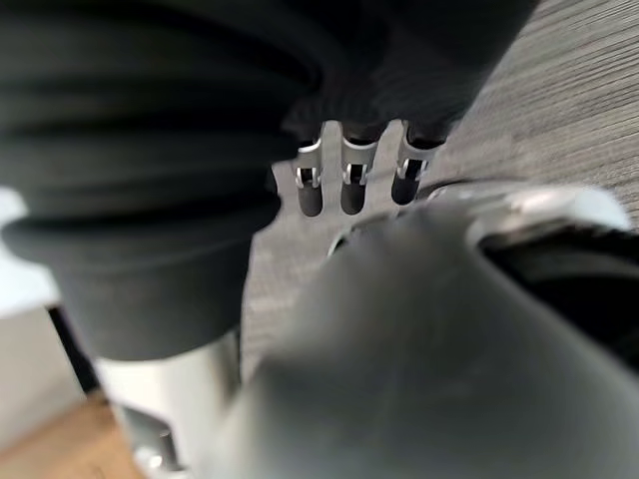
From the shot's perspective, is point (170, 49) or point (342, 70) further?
point (342, 70)

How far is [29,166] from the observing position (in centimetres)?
4.5

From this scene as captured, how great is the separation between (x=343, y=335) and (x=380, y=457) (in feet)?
0.141

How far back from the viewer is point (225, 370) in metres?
0.076

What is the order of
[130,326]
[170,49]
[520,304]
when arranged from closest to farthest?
[170,49]
[130,326]
[520,304]

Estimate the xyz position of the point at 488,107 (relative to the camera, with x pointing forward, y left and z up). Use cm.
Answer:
(54.3, -32.0, 26.1)

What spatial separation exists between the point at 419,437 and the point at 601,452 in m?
0.042

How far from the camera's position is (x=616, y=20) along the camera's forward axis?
0.446 meters

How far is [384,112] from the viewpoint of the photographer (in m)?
0.082

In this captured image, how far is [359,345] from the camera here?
4.34 inches

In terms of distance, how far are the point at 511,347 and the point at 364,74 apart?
0.092 meters

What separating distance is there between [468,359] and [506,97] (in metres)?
0.607

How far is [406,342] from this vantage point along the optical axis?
0.107m

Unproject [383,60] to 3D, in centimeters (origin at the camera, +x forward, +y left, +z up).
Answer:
(6.6, -1.6, 4.2)

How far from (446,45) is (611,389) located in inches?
3.95

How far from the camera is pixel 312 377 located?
0.099 meters

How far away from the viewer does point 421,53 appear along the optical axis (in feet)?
0.215

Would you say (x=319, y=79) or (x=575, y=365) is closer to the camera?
(x=319, y=79)

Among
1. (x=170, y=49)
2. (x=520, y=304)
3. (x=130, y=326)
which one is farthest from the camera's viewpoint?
(x=520, y=304)

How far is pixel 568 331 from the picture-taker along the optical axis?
0.101m

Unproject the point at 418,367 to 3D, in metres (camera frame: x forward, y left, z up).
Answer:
(0.094, -0.033, -0.036)

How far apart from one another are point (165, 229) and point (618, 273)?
181mm

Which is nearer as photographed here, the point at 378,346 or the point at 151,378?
the point at 151,378
